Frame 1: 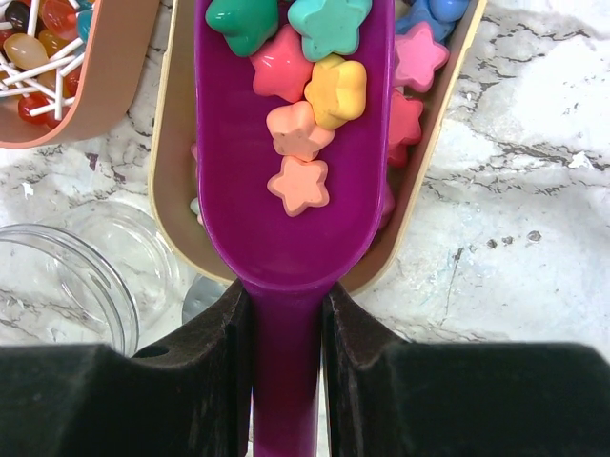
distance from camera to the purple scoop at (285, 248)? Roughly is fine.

129 millimeters

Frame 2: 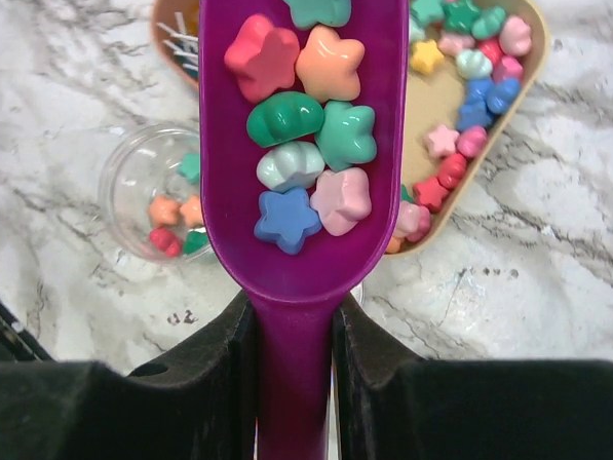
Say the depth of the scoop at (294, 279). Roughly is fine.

123 millimeters

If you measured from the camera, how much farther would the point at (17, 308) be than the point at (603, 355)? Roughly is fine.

42 millimeters

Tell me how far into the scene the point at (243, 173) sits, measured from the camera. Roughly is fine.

134 millimeters

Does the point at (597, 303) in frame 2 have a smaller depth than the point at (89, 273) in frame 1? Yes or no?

No

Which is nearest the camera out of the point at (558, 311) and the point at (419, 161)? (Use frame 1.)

The point at (419, 161)

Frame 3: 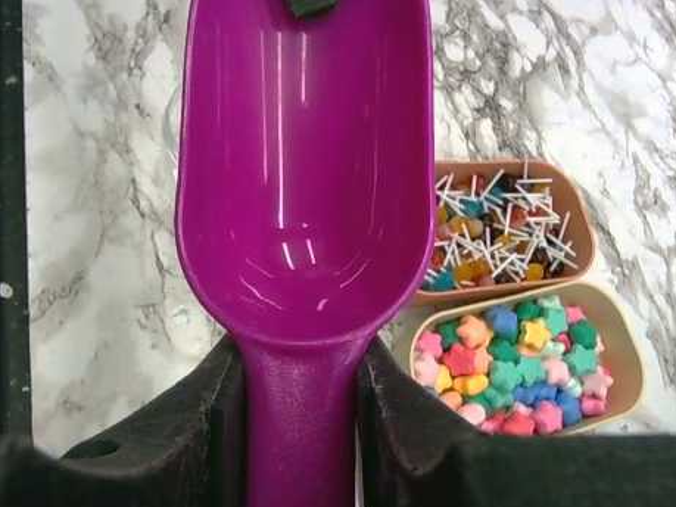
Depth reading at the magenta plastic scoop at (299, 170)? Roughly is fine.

153 millimeters

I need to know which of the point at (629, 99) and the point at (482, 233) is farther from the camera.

The point at (629, 99)

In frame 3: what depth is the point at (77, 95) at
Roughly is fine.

403 millimeters

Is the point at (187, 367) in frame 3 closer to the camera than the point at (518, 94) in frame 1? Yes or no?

No

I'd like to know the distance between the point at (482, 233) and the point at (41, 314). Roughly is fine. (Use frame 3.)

312 millimeters

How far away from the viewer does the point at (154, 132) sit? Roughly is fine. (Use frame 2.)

306 millimeters

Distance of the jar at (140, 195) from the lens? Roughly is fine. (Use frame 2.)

303 millimeters

